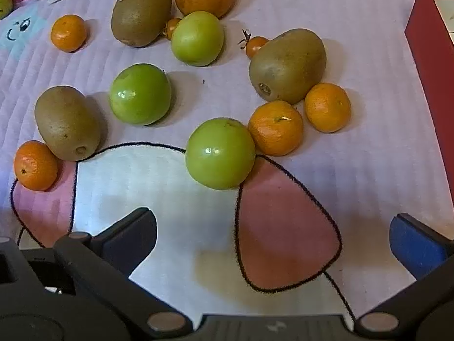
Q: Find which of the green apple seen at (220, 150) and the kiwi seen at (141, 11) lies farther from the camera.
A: the kiwi
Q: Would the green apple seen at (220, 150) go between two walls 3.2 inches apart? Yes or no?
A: yes
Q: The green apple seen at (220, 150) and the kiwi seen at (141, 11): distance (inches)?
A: about 6.4 inches
